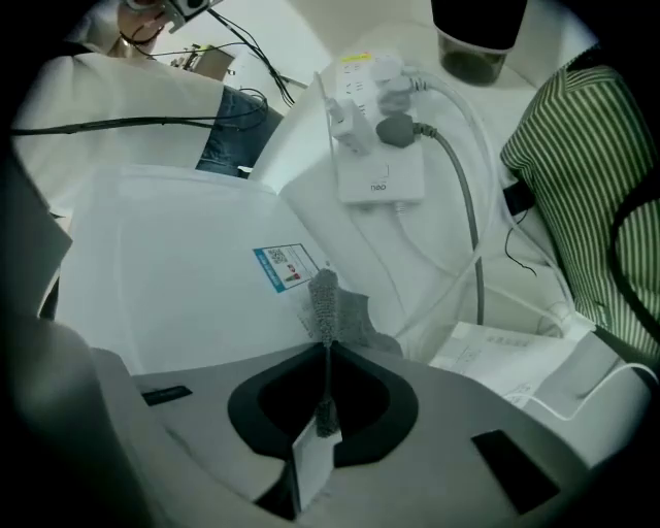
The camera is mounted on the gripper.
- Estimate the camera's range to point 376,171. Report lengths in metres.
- 0.152 m.
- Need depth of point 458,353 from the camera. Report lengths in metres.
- 0.175 m.
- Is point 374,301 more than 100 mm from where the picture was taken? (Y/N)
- Y.
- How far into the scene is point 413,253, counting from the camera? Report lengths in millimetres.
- 184 mm.
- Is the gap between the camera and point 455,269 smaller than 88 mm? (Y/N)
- N.
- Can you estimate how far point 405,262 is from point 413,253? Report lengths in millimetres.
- 15 mm.
